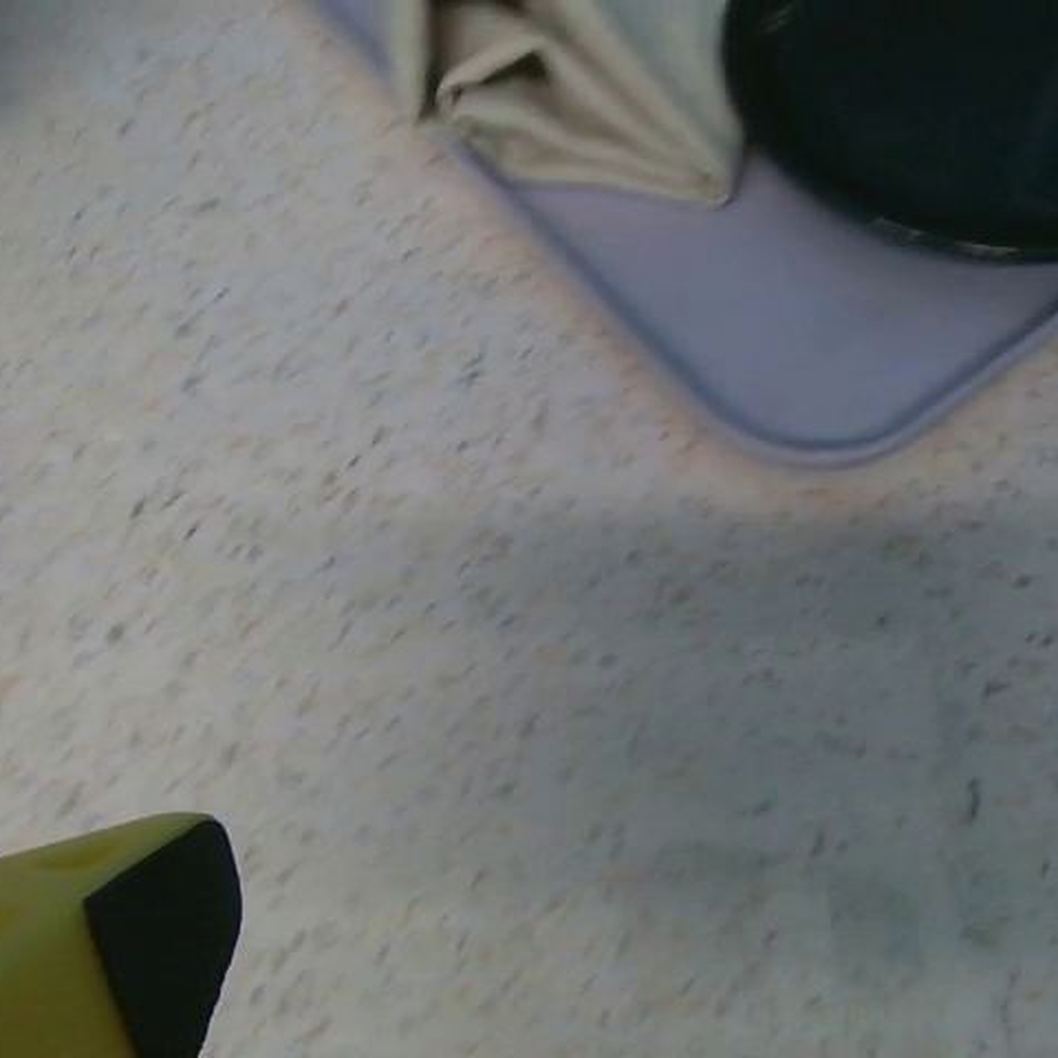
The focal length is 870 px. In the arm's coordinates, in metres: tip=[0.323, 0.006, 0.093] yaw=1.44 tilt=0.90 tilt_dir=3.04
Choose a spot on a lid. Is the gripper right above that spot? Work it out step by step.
Lid: at (1017, 131)
Where the gripper would land: (668, 896)
Offset right in the image ~ 0.096 m
Offset up in the image ~ 0.183 m
Image right, in the arm's axes = (cos(yaw), sin(yaw)) = (cos(1.44), sin(1.44)) = (0.130, 0.991)
Image up, in the arm's axes = (-sin(yaw), cos(yaw)) = (-0.991, 0.130)
Move = offset right * image right + offset up * image up = 0.096 * (0.130, 0.991) + 0.183 * (-0.991, 0.130) = (-0.169, 0.119) m
Goal = tip + move = (0.323, 0.006) + (-0.169, 0.119) = (0.154, 0.125) m
Distance to move = sqrt((-0.169)**2 + 0.119**2) = 0.207 m
Lined up (within 0.02 m)? 0.207 >= 0.02, so no
